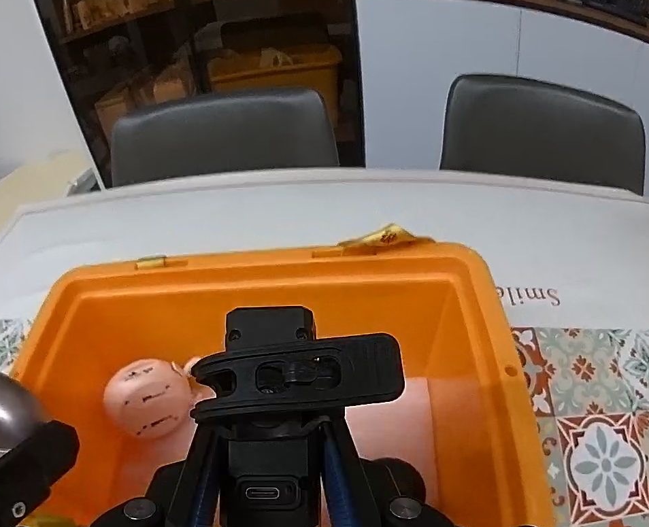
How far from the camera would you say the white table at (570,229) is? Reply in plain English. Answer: From where the picture was taken, the white table at (570,229) is about 19.8 in away.
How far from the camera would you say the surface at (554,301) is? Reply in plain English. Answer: From where the picture was taken, the surface at (554,301) is about 16.1 in away.
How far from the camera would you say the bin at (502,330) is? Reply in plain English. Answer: From where the picture was taken, the bin at (502,330) is about 8.2 in away.
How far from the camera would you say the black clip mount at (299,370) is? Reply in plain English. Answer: From where the picture was taken, the black clip mount at (299,370) is about 3.6 in away.
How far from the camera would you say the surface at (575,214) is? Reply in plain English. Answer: From where the picture was taken, the surface at (575,214) is about 20.8 in away.
